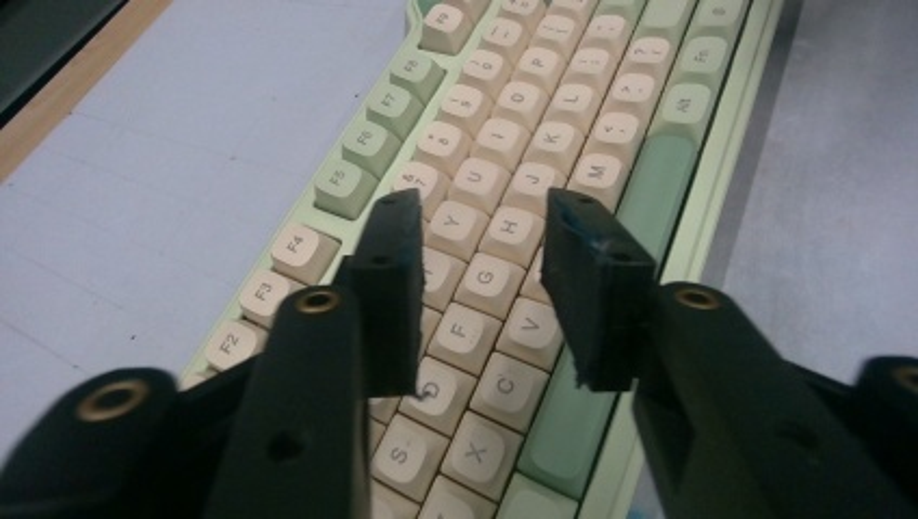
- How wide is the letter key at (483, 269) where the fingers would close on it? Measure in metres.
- 0.016 m
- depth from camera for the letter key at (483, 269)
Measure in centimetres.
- 14.7 cm
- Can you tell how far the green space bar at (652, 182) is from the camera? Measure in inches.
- 5.9 in
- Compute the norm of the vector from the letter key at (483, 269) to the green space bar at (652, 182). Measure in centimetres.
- 6.1 cm
